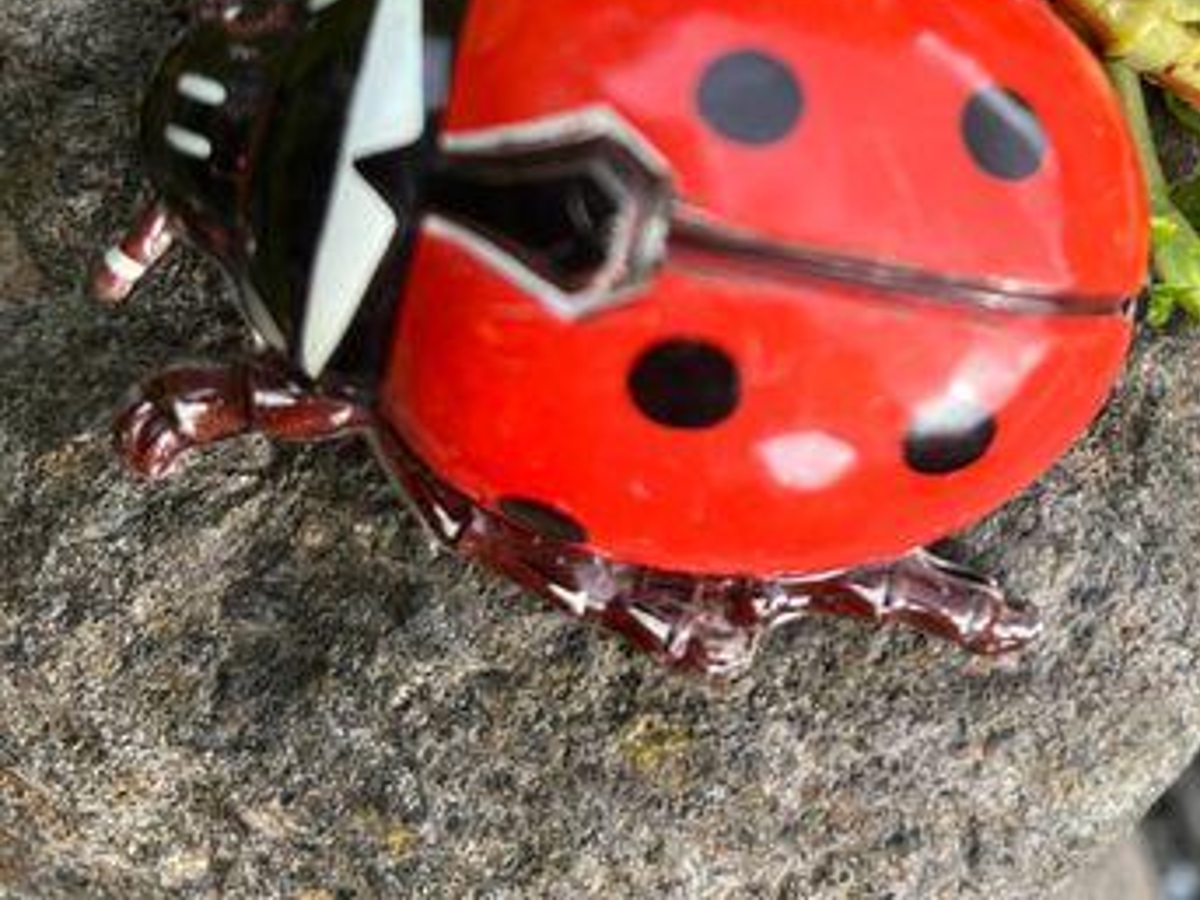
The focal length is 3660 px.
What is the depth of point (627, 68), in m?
0.288
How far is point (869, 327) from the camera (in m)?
0.289
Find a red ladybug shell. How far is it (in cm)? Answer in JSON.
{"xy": [781, 152], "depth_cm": 28.8}
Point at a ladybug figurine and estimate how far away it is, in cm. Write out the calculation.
Location: (662, 204)
Edges: (148, 120), (1135, 288)
Size in the image = sqrt((1135 - 148)^2 + (288 - 120)^2) = 1001 px
True size ≈ 8.0 cm
Distance = focal length * true size / size in the image = 3660 * 8.0 / 1001 = 29.3 cm
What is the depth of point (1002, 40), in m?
0.298
